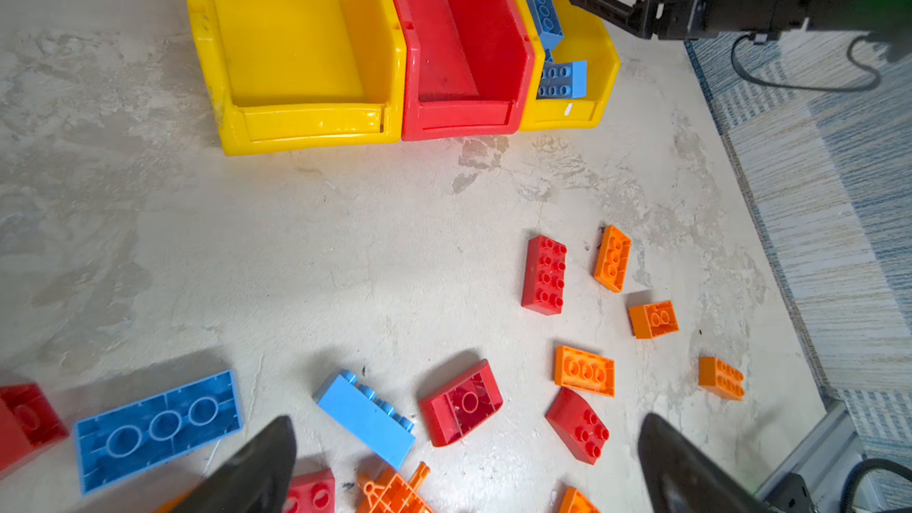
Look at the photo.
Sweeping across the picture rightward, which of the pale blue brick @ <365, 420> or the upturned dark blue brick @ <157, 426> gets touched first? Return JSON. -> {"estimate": "the upturned dark blue brick"}
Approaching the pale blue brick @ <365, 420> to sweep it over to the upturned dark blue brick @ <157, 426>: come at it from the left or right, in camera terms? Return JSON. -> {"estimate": "right"}
